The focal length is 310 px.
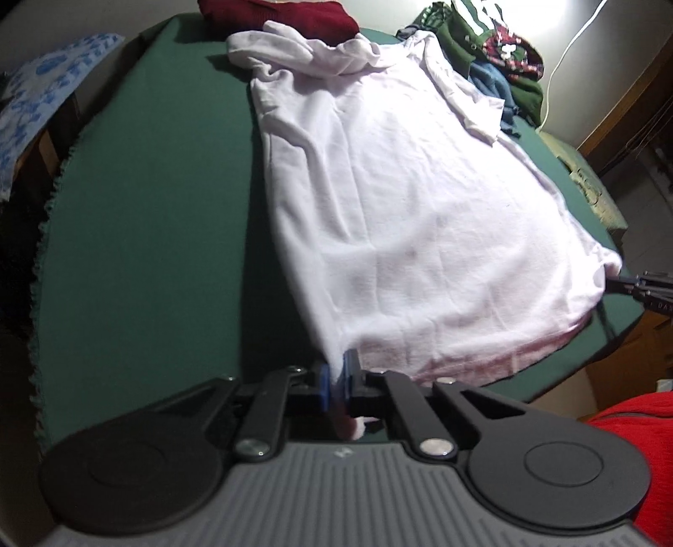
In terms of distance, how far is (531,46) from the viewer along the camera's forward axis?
1.650 ft

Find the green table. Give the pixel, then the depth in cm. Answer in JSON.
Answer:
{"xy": [160, 236], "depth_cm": 18.6}

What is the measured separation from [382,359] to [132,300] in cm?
15.6

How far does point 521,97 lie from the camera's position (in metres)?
0.54

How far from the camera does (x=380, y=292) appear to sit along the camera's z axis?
7.78 inches

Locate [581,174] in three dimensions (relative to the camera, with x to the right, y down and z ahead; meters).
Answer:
(0.958, -0.429, 0.965)

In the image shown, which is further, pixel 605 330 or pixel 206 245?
pixel 605 330

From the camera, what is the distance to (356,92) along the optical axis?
34.8 cm

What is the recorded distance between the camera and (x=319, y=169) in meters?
0.23

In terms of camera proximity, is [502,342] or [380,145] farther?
[380,145]

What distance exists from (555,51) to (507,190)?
0.93 metres

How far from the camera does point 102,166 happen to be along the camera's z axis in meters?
0.20

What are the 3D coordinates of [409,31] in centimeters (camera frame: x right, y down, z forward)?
(15.7, -62.3, 59.3)

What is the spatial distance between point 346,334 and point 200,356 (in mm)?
85

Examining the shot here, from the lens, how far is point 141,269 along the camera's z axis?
0.17 meters

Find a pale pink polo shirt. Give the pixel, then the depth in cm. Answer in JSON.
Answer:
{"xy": [404, 219], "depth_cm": 24.1}

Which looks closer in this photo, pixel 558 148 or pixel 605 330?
pixel 605 330

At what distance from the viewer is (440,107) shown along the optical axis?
16.30 inches

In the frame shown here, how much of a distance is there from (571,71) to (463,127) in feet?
3.17
